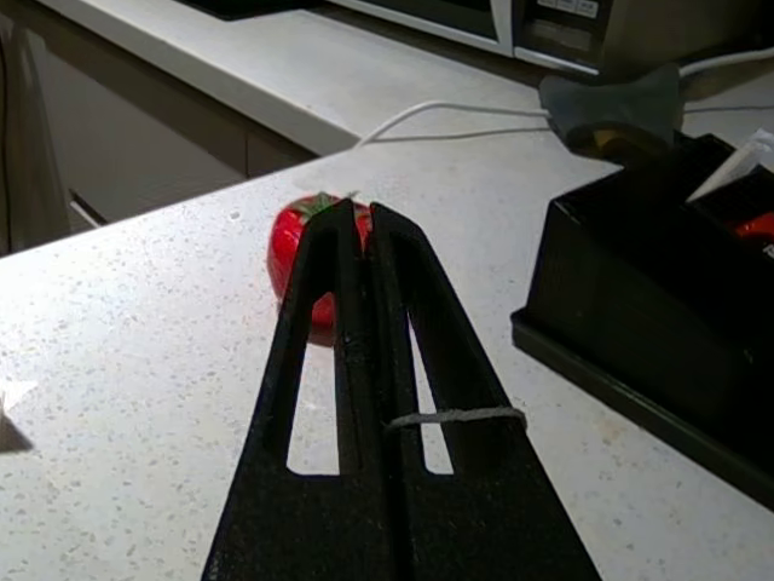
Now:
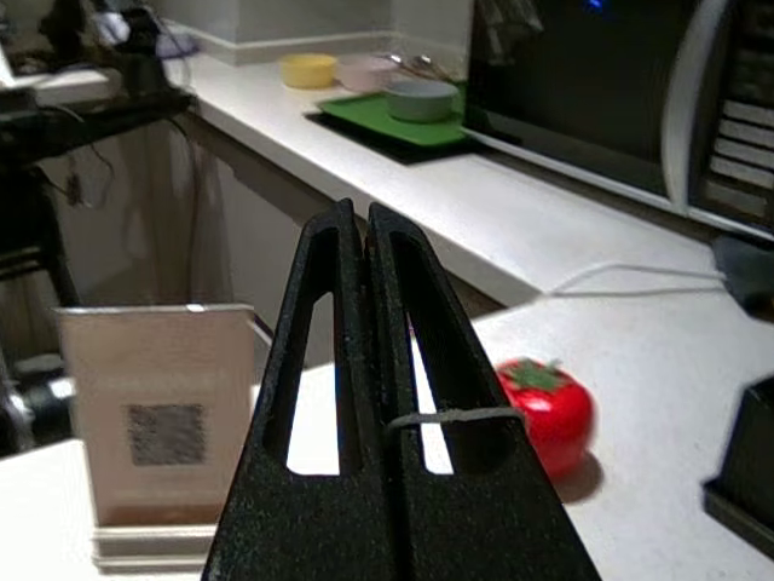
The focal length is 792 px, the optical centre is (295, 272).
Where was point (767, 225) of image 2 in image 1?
[591, 60]
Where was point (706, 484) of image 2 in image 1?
[514, 316]
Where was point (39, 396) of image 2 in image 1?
out of view
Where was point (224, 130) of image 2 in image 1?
out of view
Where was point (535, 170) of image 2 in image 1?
[363, 22]
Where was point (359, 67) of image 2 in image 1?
out of view
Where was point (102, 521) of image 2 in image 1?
out of view
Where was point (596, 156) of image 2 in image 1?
out of view
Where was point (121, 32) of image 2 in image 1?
out of view
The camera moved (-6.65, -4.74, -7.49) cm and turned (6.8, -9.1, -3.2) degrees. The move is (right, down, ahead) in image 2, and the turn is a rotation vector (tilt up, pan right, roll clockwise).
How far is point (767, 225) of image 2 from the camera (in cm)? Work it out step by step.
Match in image 1: (591, 60)
Lens distortion: small
Without the rotation = (591, 60) rotated by (-6.8, 9.1, 3.2) degrees = (745, 167)
Disparity in y = 167 - 225 = -58 px
Pixels from centre = 167 - 272 = -105 px
Depth = (focal length × move down - pixels from centre × move ahead) / disparity = (792 × (-4.74) - (-105) × (-7.49)) / (-58) = (-3754.08 - 786.45) / (-58) = -4540.53 / (-58) = 78.3 cm
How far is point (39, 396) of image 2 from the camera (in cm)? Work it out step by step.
Match in image 1: out of view, so can't triangulate
Depth ≈ 120.4 cm
